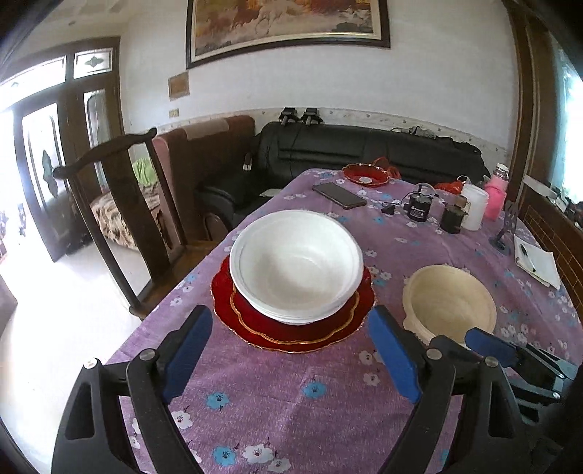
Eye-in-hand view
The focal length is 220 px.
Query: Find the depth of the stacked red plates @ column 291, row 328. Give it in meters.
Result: Looks like 0.243 meters.
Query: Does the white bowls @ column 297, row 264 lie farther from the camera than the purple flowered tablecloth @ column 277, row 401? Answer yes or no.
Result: yes
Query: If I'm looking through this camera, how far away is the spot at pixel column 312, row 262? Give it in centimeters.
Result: I'd estimate 31.6 centimeters.
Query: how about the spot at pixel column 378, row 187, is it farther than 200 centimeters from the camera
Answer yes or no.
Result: no
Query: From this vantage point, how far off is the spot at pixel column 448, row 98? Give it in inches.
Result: It's 44.9 inches away.
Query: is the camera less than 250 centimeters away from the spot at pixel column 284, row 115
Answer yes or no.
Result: yes
